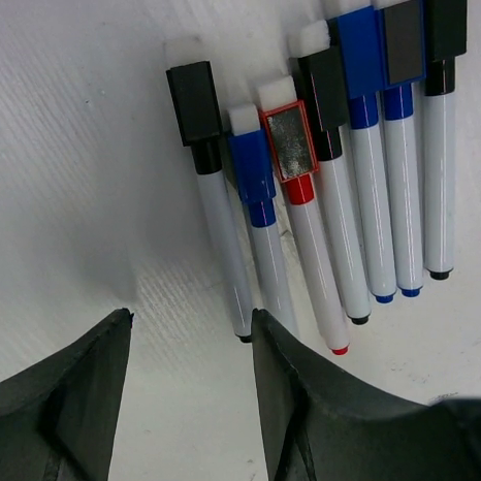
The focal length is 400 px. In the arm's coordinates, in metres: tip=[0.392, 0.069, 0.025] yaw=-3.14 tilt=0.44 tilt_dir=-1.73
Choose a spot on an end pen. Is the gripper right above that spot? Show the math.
End pen: at (221, 237)
Going straight down, the gripper lands at: (194, 298)
Error right in the image ≈ 0.010 m
Error up in the image ≈ 0.028 m
Image right, in the arm's axes = (cos(yaw), sin(yaw)) = (cos(-3.14), sin(-3.14)) = (-1.000, -0.002)
Image up, in the arm's axes = (-sin(yaw), cos(yaw)) = (0.002, -1.000)
Move = error right × image right + error up × image up = 0.010 × (-1.000, -0.002) + 0.028 × (0.002, -1.000) = (-0.010, -0.028) m
Target = tip + move = (0.392, 0.069) + (-0.010, -0.028) = (0.382, 0.041) m
Length of the move = √((-0.010)² + (-0.028)²) = 0.030 m
Lined up (within 0.02 m)? 0.030 ≥ 0.02, so no
